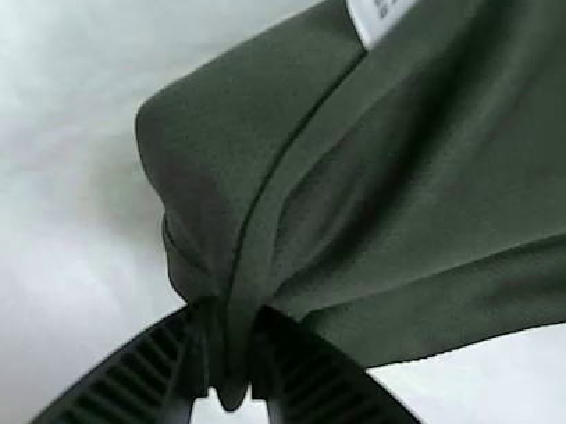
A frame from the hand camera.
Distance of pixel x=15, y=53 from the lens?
0.149 m
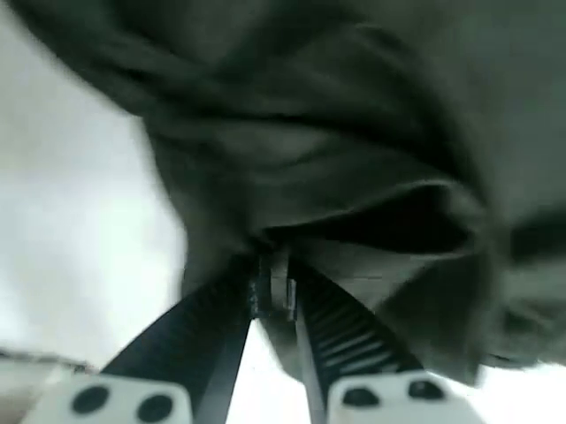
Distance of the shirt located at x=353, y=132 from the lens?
0.120 m
